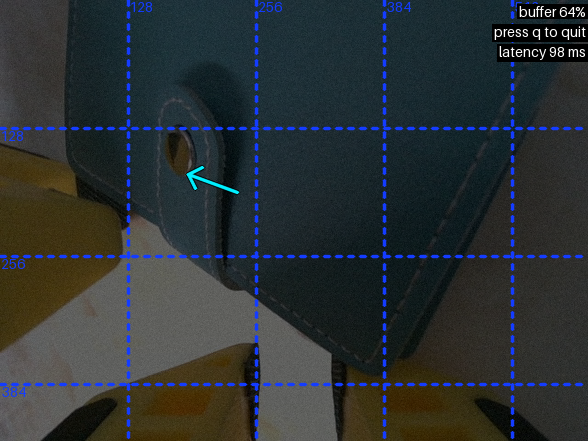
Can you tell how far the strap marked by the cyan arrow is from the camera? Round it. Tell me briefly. Estimated at 7cm.
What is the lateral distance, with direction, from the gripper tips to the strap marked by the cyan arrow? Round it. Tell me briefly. 2cm left.
